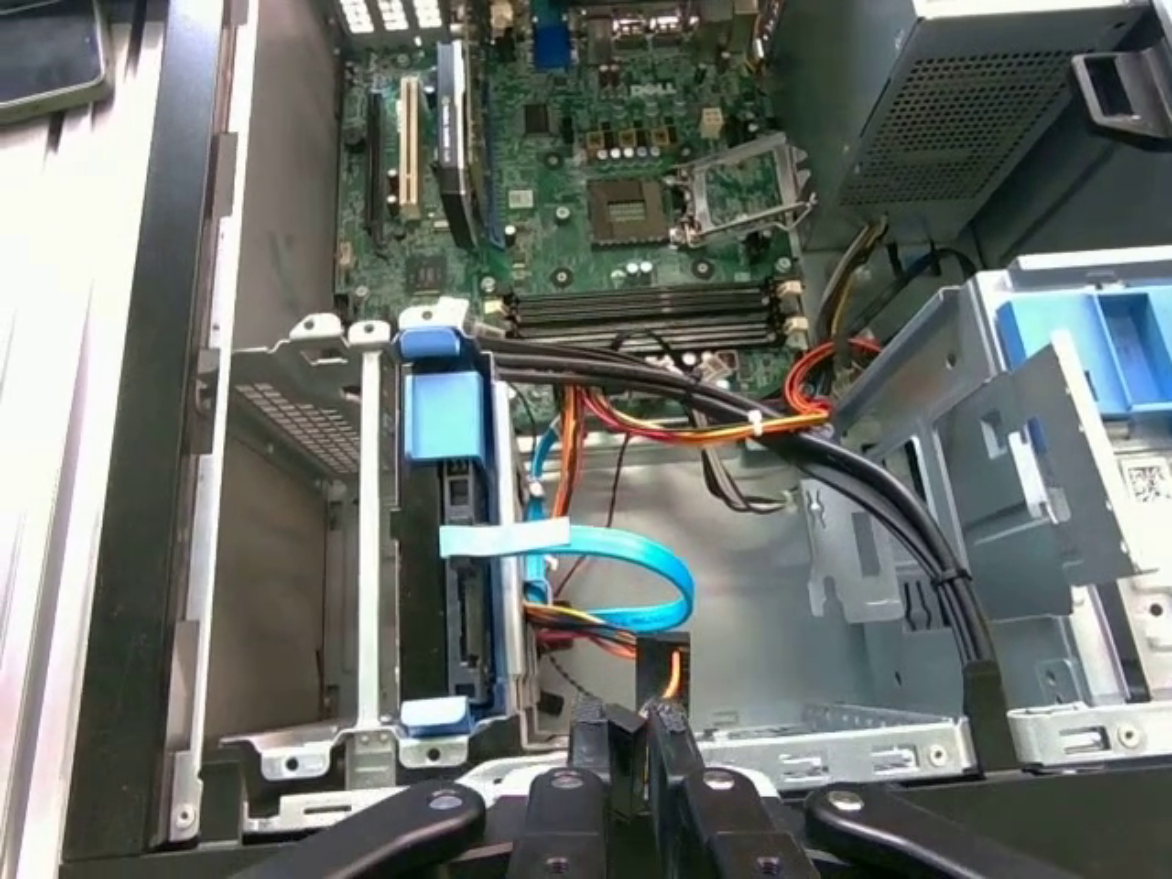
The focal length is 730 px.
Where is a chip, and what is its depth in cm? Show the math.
Location: (629, 215)
Edge pixels: (590, 213), (665, 213)
Apparent size = 665 - 590 = 75 px
Actual size ≈ 4.1 cm
Distance = focal length * actual size / apparent size = 730 * 4.1 / 75 = 39.9 cm
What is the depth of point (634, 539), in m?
0.195
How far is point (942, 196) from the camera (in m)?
0.363
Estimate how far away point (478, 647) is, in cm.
19.9
